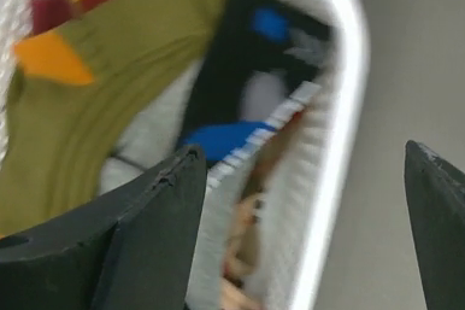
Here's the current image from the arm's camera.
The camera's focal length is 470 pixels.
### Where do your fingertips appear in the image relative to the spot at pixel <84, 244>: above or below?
above

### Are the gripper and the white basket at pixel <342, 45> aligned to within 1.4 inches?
no

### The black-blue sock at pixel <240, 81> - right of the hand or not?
no

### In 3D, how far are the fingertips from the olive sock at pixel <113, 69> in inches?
7.9 inches

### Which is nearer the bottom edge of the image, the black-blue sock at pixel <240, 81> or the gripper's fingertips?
the gripper's fingertips

